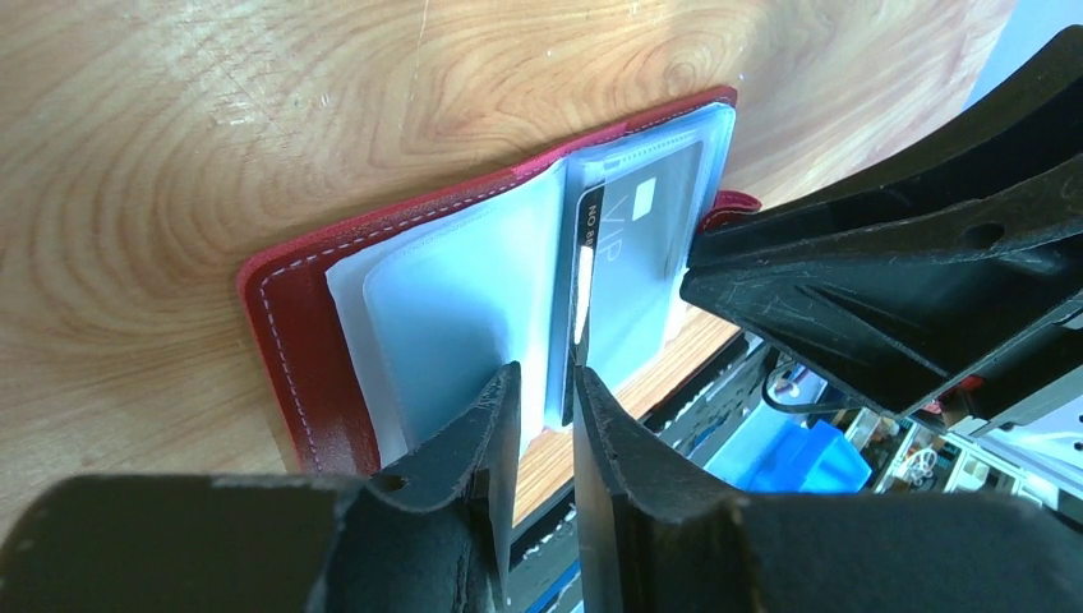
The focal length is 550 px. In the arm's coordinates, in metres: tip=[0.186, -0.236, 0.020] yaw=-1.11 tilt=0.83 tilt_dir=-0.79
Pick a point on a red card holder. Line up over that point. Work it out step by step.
Red card holder: at (284, 290)
Where the gripper would land: (507, 349)
Gap right in the image: about -0.054 m
Gap up in the image: about 0.050 m
Image right, in the arm's axes = (cos(yaw), sin(yaw)) = (cos(-1.11), sin(-1.11)) = (0.445, -0.896)
Image up, in the arm's axes = (-sin(yaw), cos(yaw)) = (0.896, 0.445)
Move = gap right * image right + gap up * image up = -0.054 * (0.445, -0.896) + 0.050 * (0.896, 0.445) = (0.021, 0.071) m
Target = tip + move = (0.186, -0.236) + (0.021, 0.071) = (0.207, -0.165) m
Length of the move = sqrt(0.021^2 + 0.071^2) = 0.074 m
Lined up to begin with (within 0.02 m)? 0.074 >= 0.02, so no
